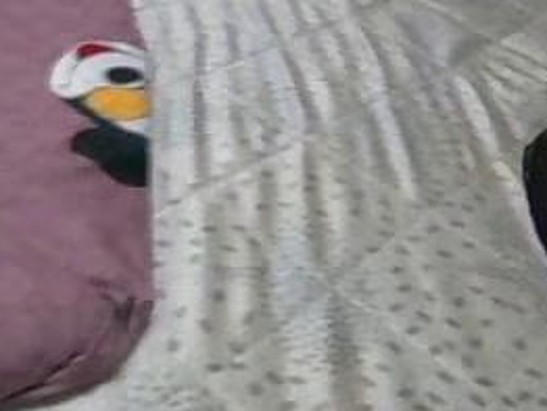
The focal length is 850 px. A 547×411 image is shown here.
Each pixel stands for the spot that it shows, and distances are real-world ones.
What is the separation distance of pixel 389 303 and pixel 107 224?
15.0 cm

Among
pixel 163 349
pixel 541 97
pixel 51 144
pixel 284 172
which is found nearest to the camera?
pixel 163 349

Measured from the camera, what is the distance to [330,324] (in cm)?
43.6

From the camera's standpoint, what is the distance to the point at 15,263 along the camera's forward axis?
0.366 meters

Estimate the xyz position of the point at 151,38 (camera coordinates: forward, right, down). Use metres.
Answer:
(0.614, -0.090, -0.123)

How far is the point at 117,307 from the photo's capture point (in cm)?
38.3

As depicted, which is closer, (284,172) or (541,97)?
(284,172)

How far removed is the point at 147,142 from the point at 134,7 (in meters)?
0.200

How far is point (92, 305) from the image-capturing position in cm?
37.1

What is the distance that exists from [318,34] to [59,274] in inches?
14.65

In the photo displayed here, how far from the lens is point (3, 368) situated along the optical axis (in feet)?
1.109

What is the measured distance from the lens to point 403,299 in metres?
0.460

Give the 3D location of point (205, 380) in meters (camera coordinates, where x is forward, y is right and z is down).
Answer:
(0.389, -0.031, 0.077)

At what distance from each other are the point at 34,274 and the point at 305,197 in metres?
0.192

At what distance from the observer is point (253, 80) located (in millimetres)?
601

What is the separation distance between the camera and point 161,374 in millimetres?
386

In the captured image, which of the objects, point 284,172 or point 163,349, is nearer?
point 163,349

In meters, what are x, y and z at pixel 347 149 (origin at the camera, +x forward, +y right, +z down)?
(0.557, 0.047, -0.037)

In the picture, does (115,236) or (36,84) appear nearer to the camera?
(115,236)

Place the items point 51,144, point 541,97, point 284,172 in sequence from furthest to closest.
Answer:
point 541,97, point 284,172, point 51,144

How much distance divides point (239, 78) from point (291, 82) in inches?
1.51

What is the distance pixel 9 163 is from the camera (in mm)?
430

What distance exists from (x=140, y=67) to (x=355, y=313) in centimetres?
21.4
